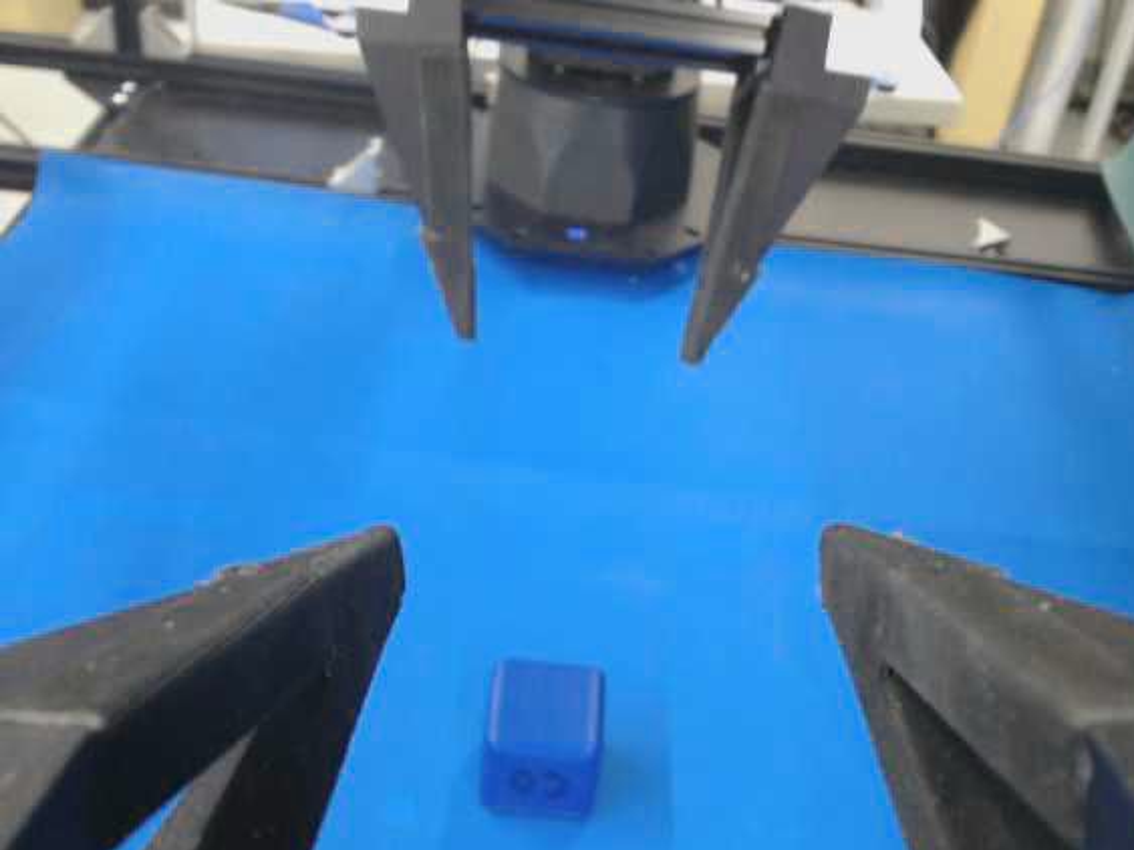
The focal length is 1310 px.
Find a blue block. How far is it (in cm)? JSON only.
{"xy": [544, 744], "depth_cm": 44.0}
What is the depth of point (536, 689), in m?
0.458
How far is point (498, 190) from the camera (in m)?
0.769
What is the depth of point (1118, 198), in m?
0.905
